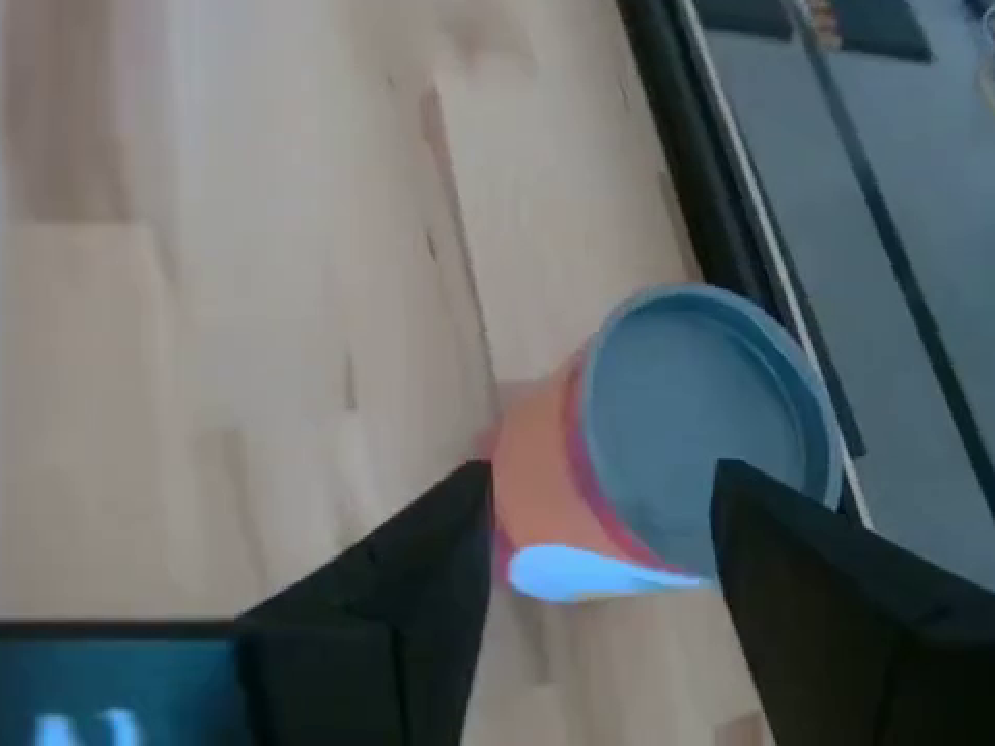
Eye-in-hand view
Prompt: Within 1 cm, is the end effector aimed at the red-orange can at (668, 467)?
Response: No

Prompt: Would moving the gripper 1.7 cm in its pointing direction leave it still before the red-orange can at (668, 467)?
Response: Yes

